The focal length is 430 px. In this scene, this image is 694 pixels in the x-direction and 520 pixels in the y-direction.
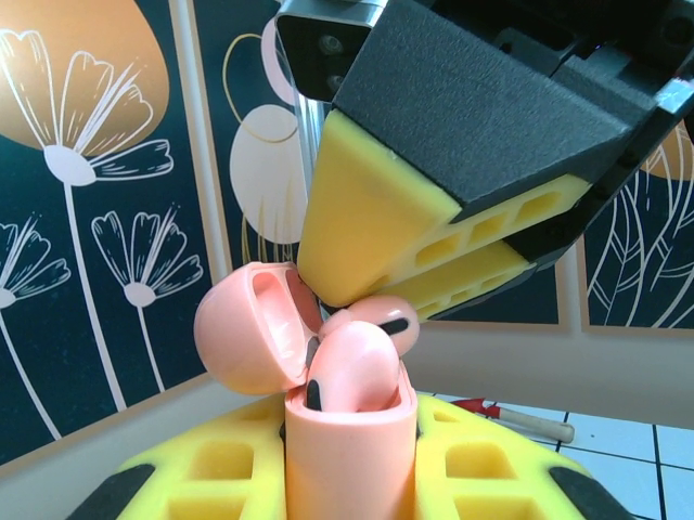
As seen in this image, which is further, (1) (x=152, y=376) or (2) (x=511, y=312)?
(2) (x=511, y=312)

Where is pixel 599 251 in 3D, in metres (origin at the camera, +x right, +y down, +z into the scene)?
(0.367, -0.015, 0.615)

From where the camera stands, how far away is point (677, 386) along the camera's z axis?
0.580m

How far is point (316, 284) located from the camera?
0.100m

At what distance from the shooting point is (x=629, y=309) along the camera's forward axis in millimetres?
602

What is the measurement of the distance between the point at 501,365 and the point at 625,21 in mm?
688

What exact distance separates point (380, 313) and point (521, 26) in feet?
0.243

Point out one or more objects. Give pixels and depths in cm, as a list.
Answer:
- charging case (349, 456): 6.4 cm

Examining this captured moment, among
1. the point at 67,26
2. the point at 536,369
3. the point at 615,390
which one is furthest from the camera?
the point at 536,369

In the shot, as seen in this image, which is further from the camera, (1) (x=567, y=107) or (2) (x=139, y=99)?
(2) (x=139, y=99)

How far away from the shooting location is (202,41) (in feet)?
2.116

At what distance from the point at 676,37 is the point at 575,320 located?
0.635m

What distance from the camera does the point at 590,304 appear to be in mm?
629

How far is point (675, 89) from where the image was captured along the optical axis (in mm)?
89

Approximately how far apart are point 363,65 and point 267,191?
68.1 centimetres

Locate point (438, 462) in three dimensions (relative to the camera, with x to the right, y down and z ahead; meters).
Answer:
(0.015, 0.032, 0.068)

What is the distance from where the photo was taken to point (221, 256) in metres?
0.662

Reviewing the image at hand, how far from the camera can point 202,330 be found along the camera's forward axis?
2.73 inches
